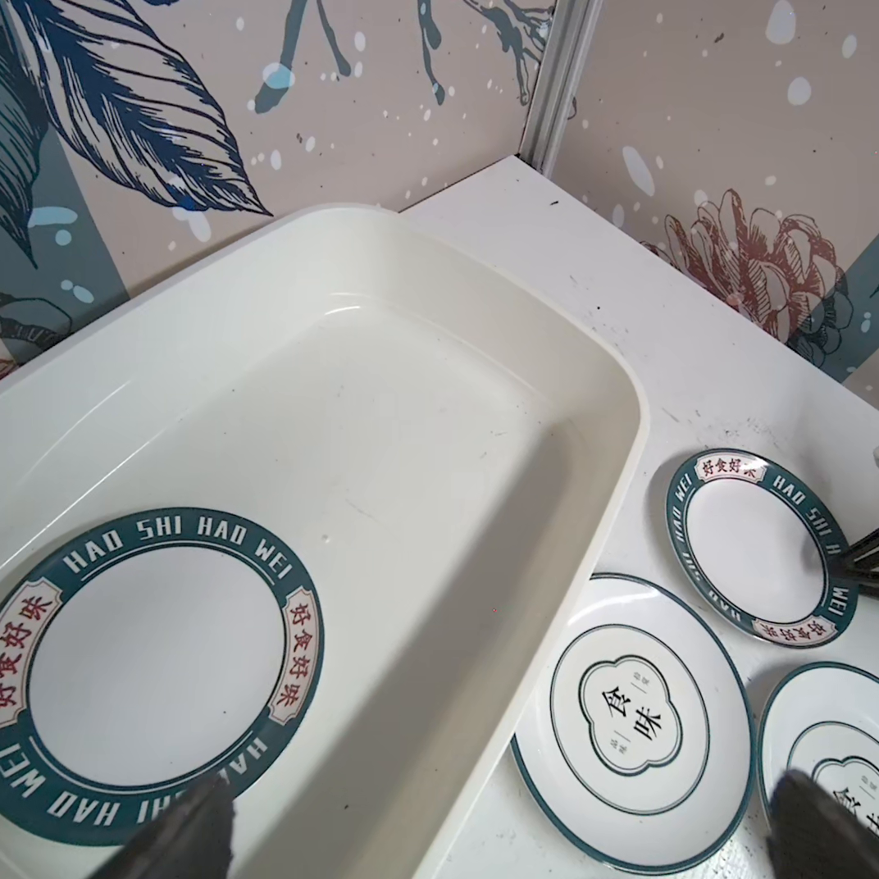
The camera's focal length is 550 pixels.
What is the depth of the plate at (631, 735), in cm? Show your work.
Real span ≈ 17.2 cm
Edges: (589, 853), (702, 622)
Apparent span = √((702 − 589)² + (853 − 622)²) = 257 px
Distance = focal length × real span / apparent span = 550 × 17.2 / 257 = 36.8 cm
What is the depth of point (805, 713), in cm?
42.4
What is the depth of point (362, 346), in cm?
49.5
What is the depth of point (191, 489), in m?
0.39
